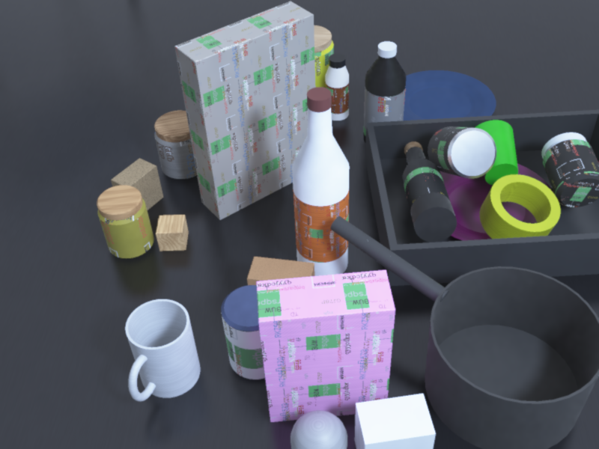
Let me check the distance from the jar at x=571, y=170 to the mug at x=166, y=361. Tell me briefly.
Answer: My estimate is 647 mm.
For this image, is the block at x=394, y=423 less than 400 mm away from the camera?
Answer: No.
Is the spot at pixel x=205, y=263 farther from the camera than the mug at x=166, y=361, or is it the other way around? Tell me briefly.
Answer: The spot at pixel x=205, y=263 is further.
